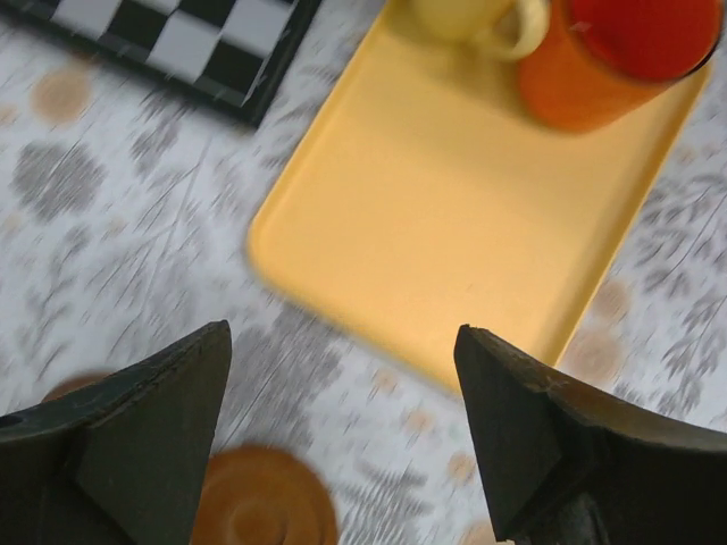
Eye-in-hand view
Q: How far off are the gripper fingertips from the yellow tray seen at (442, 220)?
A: Roughly 0.206 m.
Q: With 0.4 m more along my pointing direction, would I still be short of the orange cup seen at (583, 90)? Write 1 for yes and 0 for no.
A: 0
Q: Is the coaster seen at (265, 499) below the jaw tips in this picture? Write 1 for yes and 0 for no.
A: 1.
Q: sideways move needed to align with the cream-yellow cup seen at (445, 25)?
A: Right 0.066 m.
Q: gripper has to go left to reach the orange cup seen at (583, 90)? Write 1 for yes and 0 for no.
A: 0
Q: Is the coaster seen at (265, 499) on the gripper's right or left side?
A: Left.
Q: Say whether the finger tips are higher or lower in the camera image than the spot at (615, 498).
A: Higher.
